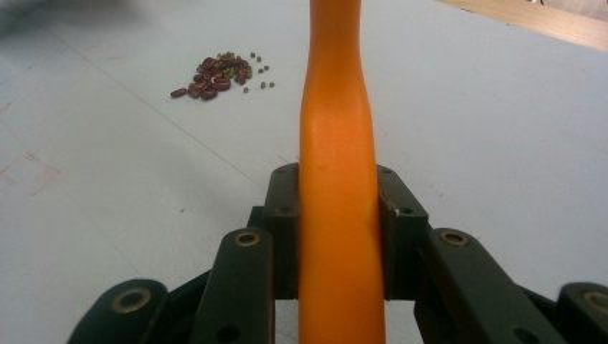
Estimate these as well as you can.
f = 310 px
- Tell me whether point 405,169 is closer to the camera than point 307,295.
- no
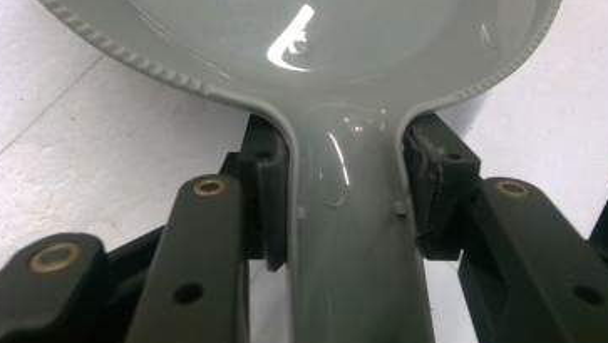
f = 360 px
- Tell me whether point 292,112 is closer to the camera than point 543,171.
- yes
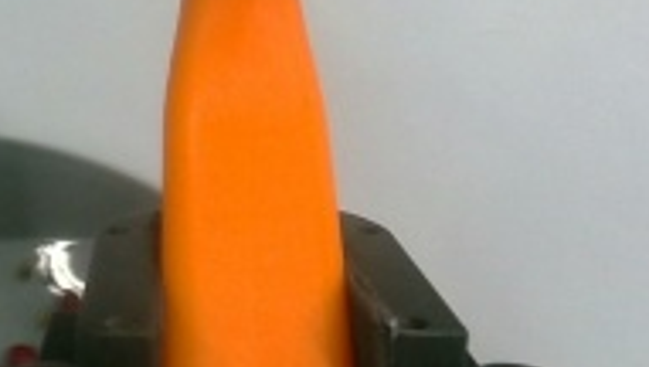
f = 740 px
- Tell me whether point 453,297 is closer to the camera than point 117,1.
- yes
